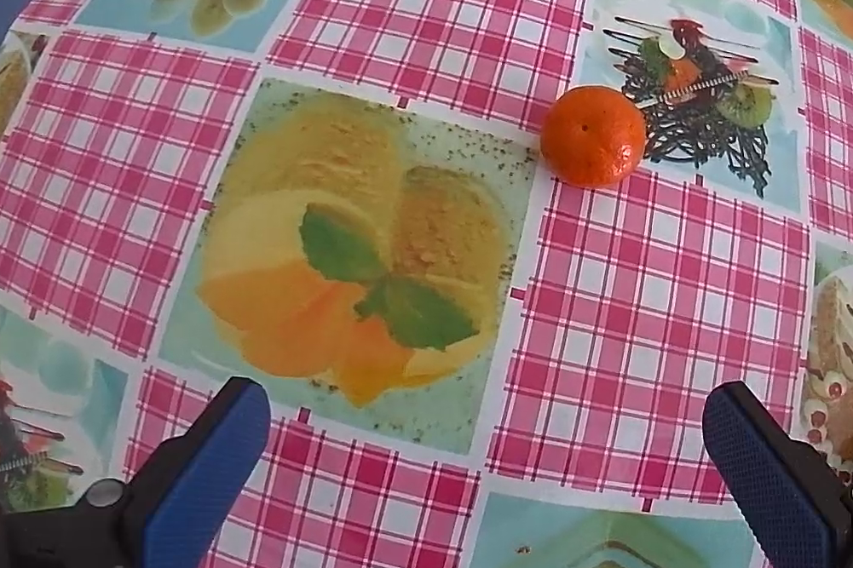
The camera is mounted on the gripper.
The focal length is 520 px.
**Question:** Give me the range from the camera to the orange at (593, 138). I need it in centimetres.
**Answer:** ~17.2 cm

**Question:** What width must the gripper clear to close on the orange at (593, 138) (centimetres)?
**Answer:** ~3.8 cm

